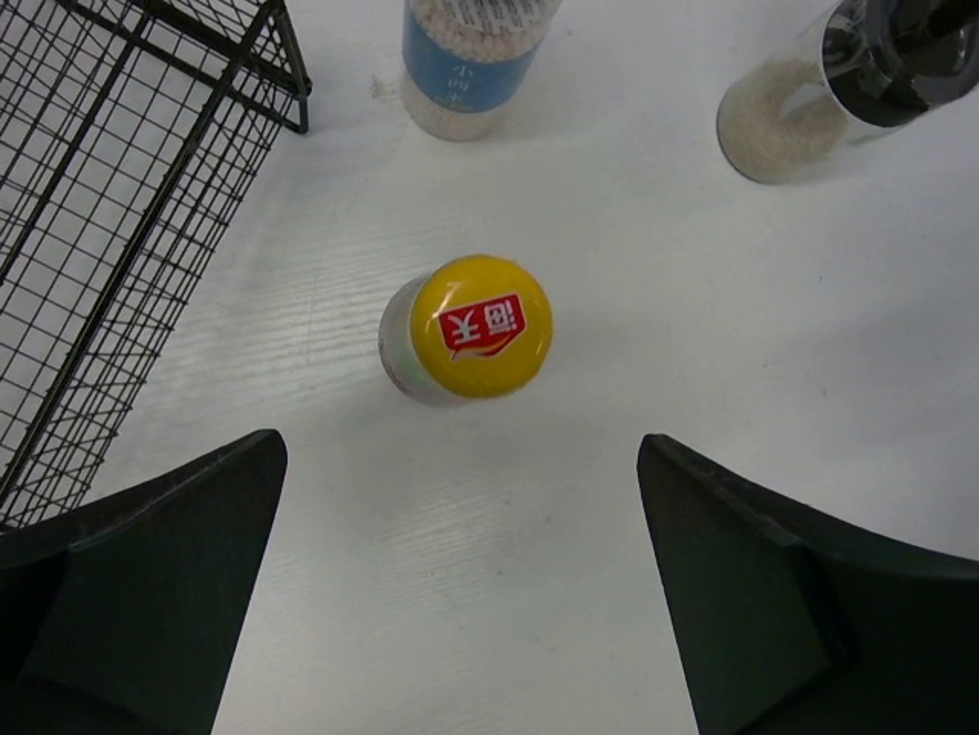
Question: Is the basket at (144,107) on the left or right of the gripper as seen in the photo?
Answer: left

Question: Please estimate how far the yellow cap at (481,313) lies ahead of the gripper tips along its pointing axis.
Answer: 12 millimetres

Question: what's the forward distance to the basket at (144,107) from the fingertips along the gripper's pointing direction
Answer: 205 millimetres

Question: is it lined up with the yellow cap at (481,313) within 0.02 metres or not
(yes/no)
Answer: no

